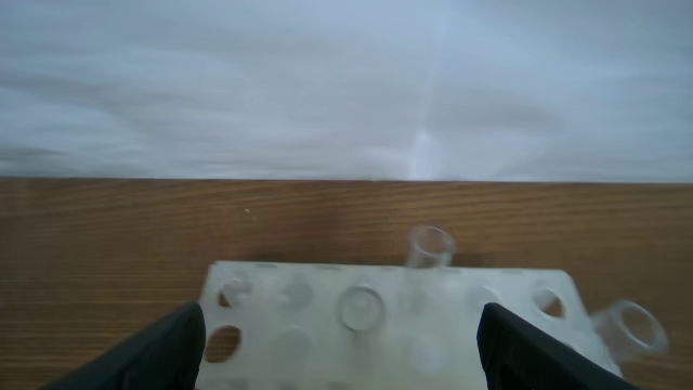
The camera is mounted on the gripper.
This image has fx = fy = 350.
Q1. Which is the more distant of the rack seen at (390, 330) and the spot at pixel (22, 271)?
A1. spot at pixel (22, 271)

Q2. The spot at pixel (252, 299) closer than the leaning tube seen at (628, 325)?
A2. yes

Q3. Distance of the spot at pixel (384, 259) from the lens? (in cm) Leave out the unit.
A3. 28.4

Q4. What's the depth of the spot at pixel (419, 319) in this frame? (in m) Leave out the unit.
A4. 0.163

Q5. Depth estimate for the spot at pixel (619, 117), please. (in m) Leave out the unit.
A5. 0.282

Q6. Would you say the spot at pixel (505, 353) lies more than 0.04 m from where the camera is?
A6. yes

